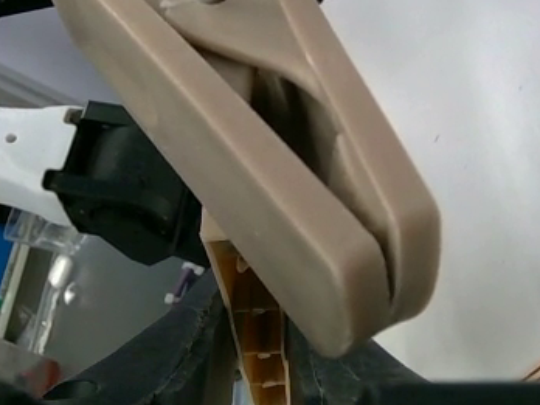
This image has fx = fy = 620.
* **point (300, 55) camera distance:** 0.07 m
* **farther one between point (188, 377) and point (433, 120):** Point (433, 120)
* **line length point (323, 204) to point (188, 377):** 0.03 m
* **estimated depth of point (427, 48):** 0.39 m
